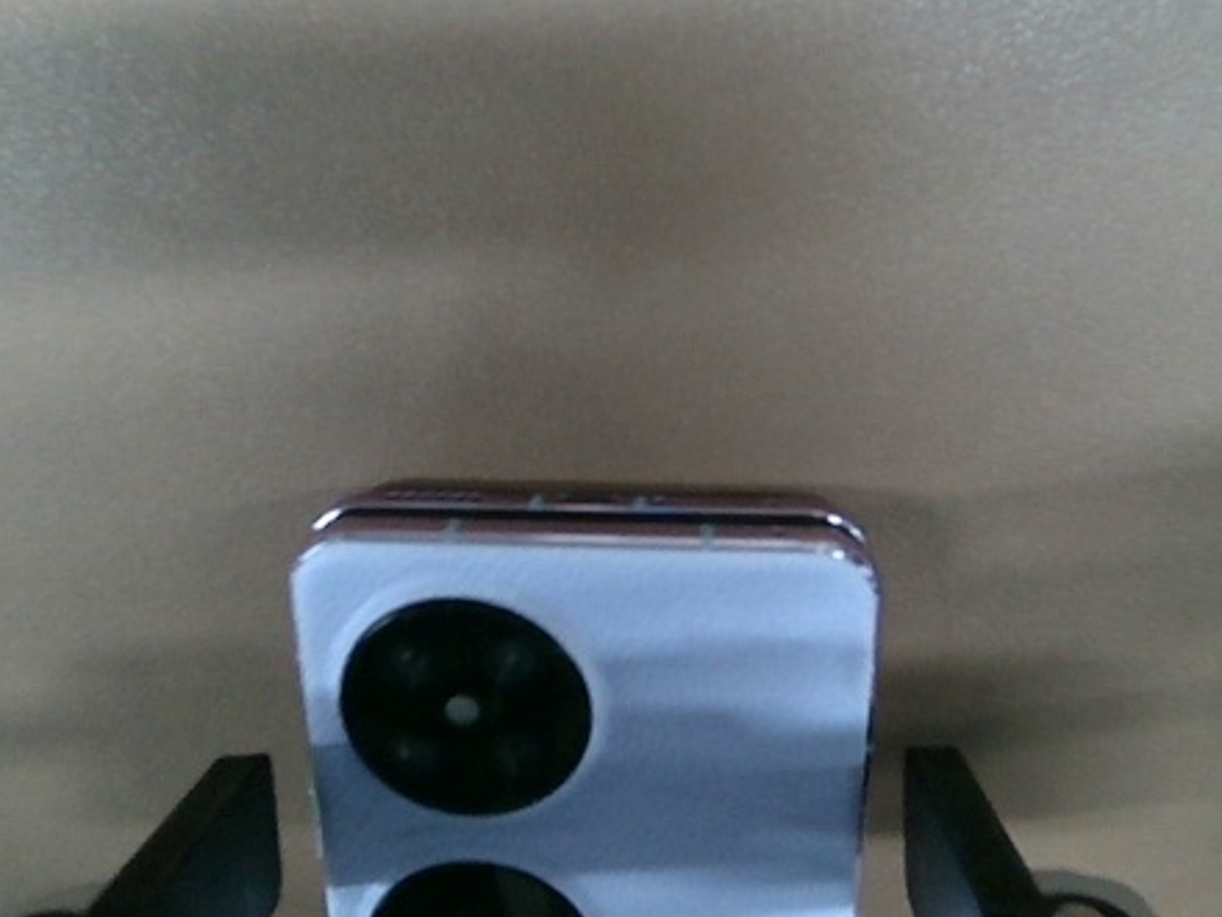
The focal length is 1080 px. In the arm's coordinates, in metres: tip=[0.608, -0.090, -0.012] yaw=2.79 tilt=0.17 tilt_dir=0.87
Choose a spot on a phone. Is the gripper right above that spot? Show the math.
Phone: pixel (590, 684)
Where the gripper would land: (591, 770)
Error right in the picture ≈ 0.002 m
Error up in the picture ≈ 0.026 m
Picture right, in the arm's axes = (cos(yaw), sin(yaw)) = (cos(2.79), sin(2.79)) = (-0.939, 0.344)
Picture up, in the arm's axes = (-sin(yaw), cos(yaw)) = (-0.344, -0.939)
Move = error right * picture right + error up * picture up = 0.002 * (-0.939, 0.344) + 0.026 * (-0.344, -0.939) = (-0.011, -0.024) m
Goal = tip + move = (0.608, -0.090) + (-0.011, -0.024) = (0.597, -0.114) m
Distance to move = sqrt((-0.011)^2 + (-0.024)^2) = 0.026 m
Lined up (within 0.02 m)? 0.026 >= 0.02, so no
